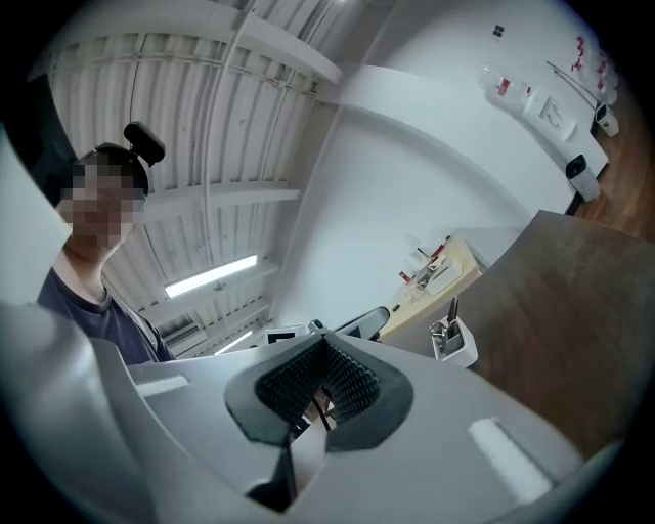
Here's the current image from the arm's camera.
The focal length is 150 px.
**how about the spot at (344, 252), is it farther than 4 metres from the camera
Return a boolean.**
False

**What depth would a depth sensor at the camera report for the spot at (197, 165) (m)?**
1.13 metres

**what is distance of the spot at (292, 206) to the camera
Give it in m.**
2.34 metres

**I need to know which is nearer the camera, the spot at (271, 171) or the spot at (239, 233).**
The spot at (271, 171)

